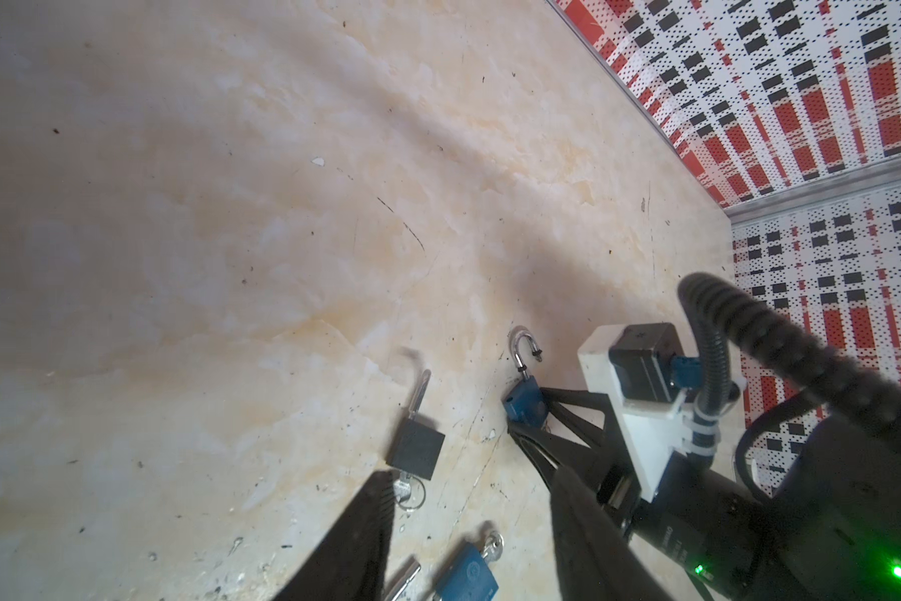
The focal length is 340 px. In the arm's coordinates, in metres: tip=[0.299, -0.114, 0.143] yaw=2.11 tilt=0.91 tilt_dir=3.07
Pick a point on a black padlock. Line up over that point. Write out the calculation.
Black padlock: pixel (416, 449)
Where the gripper would land: (331, 437)
Error right in the image ≈ 0.050 m
Error up in the image ≈ -0.009 m
Image right, in the arm's axes = (cos(yaw), sin(yaw)) = (cos(2.11), sin(2.11)) = (-0.513, 0.858)
Image up, in the arm's axes = (-sin(yaw), cos(yaw)) = (-0.858, -0.513)
Move = error right * image right + error up * image up = 0.050 * (-0.513, 0.858) + (-0.009) * (-0.858, -0.513) = (-0.018, 0.048) m
New position = tip + move = (0.299, -0.114) + (-0.018, 0.048) = (0.281, -0.066) m
Distance to move = sqrt((-0.018)^2 + 0.048^2) = 0.051 m
Lined up before the move (within 0.02 m)? 0.051 >= 0.02, so no
